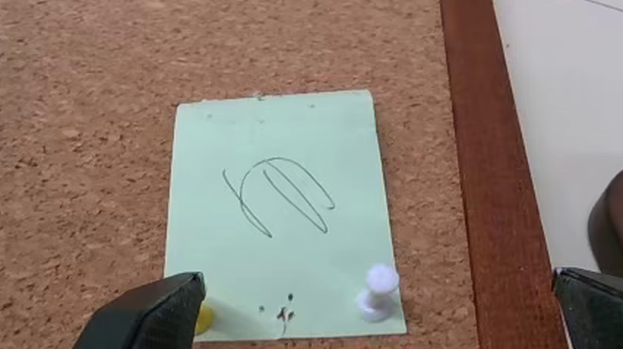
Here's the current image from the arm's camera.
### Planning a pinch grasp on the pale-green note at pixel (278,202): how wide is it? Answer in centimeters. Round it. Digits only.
5

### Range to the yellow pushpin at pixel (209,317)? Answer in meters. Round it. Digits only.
0.12

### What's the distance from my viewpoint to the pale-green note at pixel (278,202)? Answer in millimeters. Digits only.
134

